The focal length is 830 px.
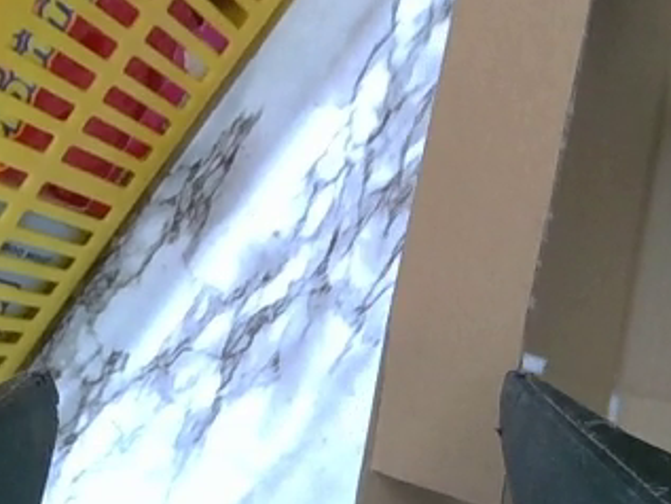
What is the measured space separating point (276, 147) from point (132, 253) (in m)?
0.086

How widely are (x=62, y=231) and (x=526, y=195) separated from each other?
0.237 meters

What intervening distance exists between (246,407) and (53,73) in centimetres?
14.8

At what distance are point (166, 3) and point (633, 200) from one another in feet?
0.618

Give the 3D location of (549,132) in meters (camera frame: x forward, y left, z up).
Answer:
(0.183, -0.046, 0.026)

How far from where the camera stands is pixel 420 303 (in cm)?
19.2

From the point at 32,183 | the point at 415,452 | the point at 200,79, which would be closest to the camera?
the point at 415,452

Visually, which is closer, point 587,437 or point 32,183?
point 587,437

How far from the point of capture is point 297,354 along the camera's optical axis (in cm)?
32.3

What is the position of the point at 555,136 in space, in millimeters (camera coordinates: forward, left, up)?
(182, -48, 25)

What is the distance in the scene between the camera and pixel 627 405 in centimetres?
25.8

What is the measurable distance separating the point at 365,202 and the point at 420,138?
3.2 centimetres

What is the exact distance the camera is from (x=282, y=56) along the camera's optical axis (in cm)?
37.3

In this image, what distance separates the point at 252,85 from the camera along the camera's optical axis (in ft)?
1.237

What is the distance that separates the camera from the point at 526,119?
187mm

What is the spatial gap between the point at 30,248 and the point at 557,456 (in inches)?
11.16

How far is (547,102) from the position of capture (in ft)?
0.607

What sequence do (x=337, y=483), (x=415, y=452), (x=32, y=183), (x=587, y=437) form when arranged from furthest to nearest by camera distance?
(x=32, y=183) → (x=337, y=483) → (x=415, y=452) → (x=587, y=437)

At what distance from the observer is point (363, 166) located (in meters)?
0.334

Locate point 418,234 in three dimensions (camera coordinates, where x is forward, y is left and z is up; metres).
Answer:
(0.197, -0.019, 0.004)

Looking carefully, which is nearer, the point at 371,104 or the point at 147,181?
the point at 371,104

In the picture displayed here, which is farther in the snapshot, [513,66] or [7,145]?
[7,145]

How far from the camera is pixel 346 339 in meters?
0.315
